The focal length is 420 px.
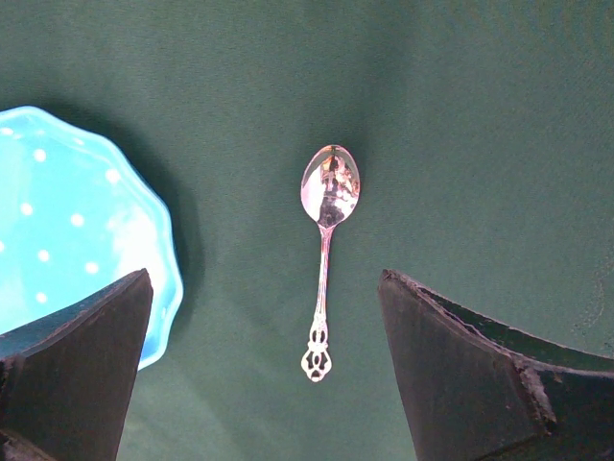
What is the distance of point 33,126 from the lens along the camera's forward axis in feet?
0.774

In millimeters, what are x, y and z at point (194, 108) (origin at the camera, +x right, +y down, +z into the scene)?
(-69, -74, 247)

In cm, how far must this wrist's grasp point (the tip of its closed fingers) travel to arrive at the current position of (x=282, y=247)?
12.1

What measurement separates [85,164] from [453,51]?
22.8cm

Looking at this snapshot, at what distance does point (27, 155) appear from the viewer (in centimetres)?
24.8

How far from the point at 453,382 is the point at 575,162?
0.215 metres

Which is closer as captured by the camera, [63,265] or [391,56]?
[391,56]

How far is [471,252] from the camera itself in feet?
0.883

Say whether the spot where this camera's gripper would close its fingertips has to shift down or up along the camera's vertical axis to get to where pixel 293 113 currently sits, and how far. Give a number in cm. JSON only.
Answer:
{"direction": "up", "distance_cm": 8.7}

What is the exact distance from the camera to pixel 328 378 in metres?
0.295

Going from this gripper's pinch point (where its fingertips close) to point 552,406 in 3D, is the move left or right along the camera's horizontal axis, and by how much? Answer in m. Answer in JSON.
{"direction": "right", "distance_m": 0.050}

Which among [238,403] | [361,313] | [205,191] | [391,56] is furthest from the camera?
[238,403]

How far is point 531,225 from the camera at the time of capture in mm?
264

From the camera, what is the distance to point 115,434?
4.35 inches

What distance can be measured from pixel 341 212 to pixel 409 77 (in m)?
0.086

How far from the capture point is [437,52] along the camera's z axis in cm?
23.9

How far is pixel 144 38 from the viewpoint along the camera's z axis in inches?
9.31

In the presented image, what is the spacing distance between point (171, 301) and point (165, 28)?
6.51 inches

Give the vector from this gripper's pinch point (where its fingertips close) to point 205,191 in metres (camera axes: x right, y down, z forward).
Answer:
(-0.049, -0.042, 0.112)

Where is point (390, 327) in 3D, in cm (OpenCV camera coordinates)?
(2.7, 3.2, 13.9)

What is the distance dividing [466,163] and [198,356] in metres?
0.220

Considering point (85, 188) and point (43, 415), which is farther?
point (85, 188)

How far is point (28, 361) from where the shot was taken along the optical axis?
6.9cm

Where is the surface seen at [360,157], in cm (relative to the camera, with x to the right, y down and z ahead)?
(3.1, -4.4, 25.4)

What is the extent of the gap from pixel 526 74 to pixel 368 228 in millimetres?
121

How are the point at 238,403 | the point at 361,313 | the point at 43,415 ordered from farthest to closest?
the point at 238,403 > the point at 361,313 > the point at 43,415

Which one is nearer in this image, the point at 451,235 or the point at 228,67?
the point at 228,67
